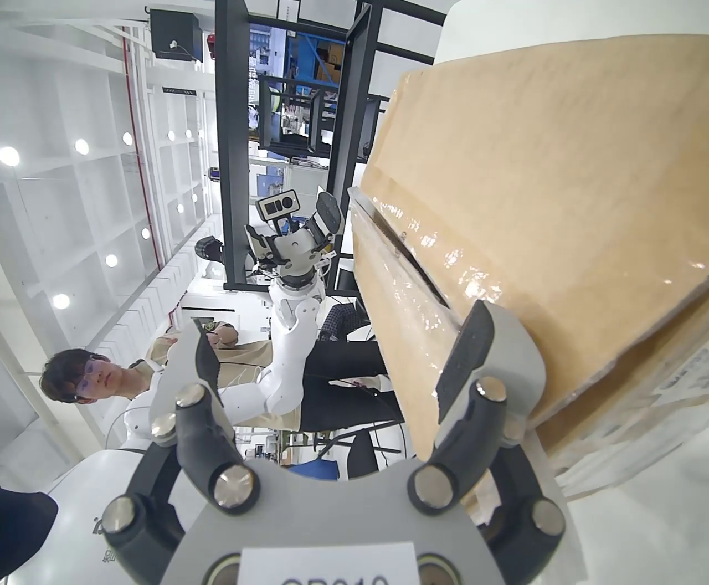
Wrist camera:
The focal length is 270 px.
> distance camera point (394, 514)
approximately 54 mm
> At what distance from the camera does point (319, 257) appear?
approximately 422 mm
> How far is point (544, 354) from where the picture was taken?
approximately 87 mm
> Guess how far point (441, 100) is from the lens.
approximately 179 mm
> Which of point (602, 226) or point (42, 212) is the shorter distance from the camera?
point (602, 226)
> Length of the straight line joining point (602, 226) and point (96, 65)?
approximately 5761 mm
